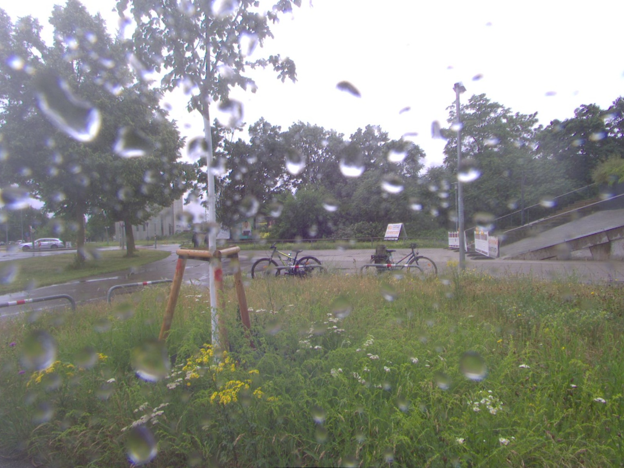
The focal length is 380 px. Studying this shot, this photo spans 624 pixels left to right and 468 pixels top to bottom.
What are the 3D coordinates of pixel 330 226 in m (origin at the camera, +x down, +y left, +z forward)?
(-0.78, -2.11, 43.93)

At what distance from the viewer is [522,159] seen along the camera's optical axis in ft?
125

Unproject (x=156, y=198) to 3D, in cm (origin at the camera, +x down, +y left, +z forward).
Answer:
(-227, 1029, 2542)

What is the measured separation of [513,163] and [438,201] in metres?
8.07

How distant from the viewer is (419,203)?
41099 millimetres

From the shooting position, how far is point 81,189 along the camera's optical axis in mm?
18293

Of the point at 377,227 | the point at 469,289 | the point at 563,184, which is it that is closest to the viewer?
the point at 469,289

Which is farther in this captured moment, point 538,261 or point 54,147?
point 54,147

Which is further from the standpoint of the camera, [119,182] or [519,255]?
[119,182]

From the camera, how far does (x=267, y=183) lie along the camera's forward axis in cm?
5611

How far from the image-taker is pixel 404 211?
40.5 metres

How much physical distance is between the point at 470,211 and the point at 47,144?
125ft

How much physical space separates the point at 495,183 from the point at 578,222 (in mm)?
25491

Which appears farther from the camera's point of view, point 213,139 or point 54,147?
point 54,147

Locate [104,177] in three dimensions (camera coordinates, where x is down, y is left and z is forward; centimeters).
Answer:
(-225, 859, 1595)

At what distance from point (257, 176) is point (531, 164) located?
30.1m

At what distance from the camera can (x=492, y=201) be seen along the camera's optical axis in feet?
122

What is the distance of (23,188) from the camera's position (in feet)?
56.5

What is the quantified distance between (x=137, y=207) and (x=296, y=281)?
25042 mm

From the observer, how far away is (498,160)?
127ft

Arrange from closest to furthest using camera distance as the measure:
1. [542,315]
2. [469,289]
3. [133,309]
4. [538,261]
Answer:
[542,315] → [133,309] → [469,289] → [538,261]

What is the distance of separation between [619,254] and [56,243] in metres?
55.4

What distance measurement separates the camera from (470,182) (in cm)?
3925
